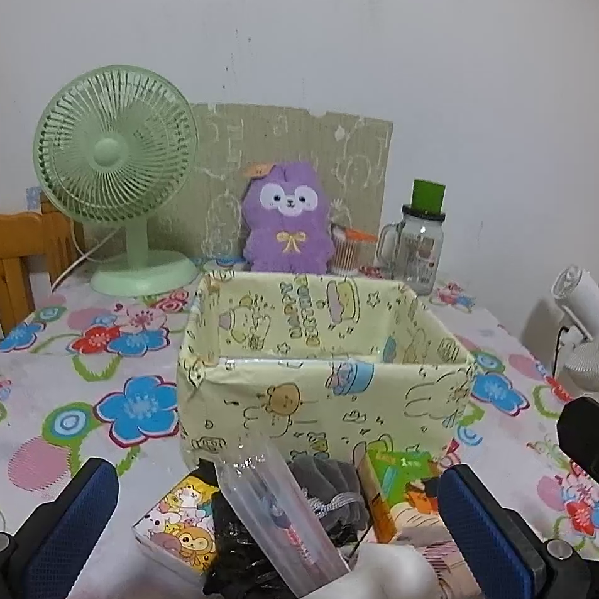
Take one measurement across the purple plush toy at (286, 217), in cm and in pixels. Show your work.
Physical span ≈ 13.0 cm
Edge pixels: (244, 218), (327, 217)
Span in the image = √((327 − 244)² + (218 − 217)²) = 83 px
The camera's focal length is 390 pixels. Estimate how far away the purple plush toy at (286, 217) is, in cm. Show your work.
Distance = focal length × physical span / span in the image = 390 × 13.0 / 83 = 61.1 cm
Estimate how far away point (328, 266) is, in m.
0.65
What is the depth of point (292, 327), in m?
0.36
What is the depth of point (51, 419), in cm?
29.7
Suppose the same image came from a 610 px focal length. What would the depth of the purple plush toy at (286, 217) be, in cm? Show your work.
Distance = focal length × physical span / span in the image = 610 × 13.0 / 83 = 95.5 cm
